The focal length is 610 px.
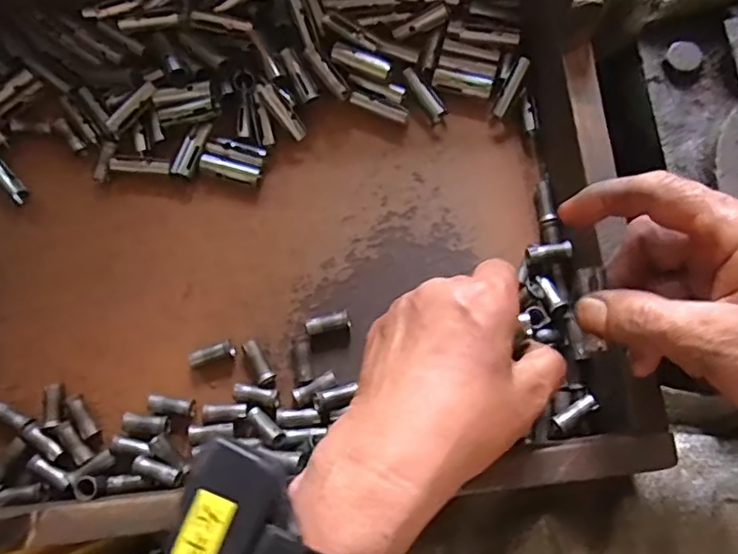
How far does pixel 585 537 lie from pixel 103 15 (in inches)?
16.39

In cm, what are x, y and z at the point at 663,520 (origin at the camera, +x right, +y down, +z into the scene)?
(15.2, 12.6, 31.4)

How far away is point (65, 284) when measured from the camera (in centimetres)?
36.4

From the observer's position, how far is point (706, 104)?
340mm

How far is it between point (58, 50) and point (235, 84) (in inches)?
4.71

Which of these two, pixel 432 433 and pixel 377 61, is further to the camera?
pixel 377 61

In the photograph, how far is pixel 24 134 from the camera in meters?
0.373

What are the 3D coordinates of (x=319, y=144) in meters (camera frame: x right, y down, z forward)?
(-0.031, -0.083, 0.381)

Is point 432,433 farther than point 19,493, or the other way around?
point 19,493

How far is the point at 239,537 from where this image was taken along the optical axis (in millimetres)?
208

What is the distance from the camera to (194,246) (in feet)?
1.207

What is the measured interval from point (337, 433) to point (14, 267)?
24.1cm

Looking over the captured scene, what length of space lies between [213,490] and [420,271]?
0.191m

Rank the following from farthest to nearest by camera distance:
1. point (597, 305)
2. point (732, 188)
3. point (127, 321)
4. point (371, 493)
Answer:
1. point (127, 321)
2. point (732, 188)
3. point (597, 305)
4. point (371, 493)

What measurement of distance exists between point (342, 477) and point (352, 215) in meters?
0.173

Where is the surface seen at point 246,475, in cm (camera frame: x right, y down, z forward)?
(-4.3, 6.9, 21.2)

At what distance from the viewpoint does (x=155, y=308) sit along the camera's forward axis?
0.361m

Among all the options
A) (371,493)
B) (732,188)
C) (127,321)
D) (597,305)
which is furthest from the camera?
(127,321)

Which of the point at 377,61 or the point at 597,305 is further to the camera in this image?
the point at 377,61

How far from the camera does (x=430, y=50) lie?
378 mm

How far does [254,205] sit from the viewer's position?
1.215 ft

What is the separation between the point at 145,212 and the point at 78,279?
2.19 inches

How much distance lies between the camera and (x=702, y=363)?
0.226 metres
